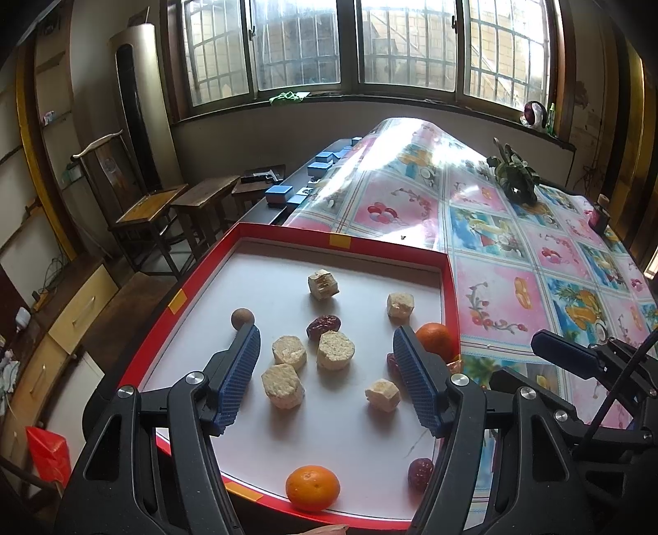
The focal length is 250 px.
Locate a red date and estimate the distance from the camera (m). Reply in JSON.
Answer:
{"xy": [324, 326], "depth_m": 0.210}

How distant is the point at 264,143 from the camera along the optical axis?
56.01 inches

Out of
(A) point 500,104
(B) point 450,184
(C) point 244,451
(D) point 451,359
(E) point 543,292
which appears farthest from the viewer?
(A) point 500,104

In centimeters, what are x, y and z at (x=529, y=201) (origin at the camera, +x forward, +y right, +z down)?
(42.3, 46.1, -15.3)

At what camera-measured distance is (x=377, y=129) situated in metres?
0.54

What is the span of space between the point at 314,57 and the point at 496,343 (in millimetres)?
1734

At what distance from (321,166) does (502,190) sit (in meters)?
0.42

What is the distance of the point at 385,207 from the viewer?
37.7 cm

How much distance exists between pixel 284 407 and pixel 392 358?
0.313 ft

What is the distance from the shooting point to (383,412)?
0.17 m

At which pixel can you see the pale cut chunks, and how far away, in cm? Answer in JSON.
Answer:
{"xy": [335, 350], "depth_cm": 19.1}

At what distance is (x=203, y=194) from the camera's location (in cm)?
120.5

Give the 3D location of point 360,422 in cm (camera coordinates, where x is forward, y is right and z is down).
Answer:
(16.3, 2.6, 11.5)

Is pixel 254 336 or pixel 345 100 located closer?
pixel 254 336

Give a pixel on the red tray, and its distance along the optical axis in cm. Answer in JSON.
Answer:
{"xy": [337, 240], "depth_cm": 29.2}

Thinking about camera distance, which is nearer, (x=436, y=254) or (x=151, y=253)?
(x=436, y=254)

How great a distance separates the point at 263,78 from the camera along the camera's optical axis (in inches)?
52.45

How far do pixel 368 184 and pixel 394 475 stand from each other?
390 millimetres

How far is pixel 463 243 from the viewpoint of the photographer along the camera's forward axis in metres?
0.33

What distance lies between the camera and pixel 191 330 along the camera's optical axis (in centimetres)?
22.6
